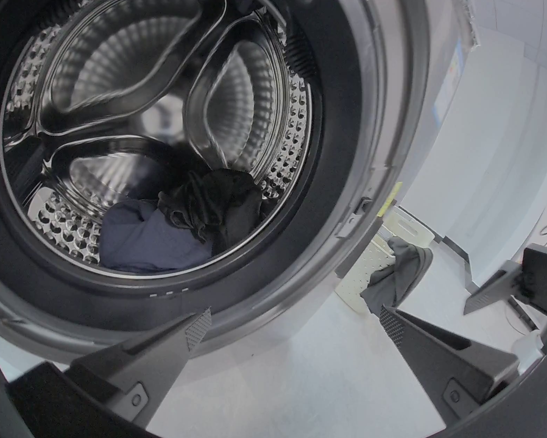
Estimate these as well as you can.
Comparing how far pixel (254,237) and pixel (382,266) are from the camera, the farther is pixel (382,266).
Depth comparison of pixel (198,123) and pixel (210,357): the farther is pixel (198,123).
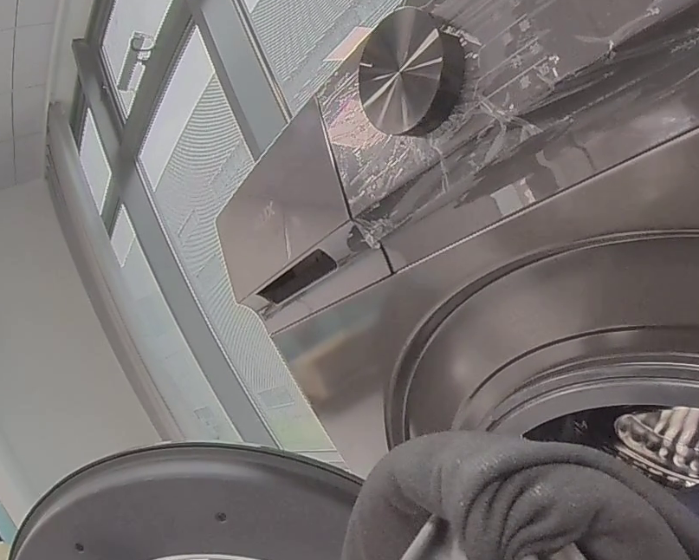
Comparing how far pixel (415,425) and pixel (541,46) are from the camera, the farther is pixel (415,425).
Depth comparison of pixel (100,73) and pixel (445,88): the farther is pixel (100,73).
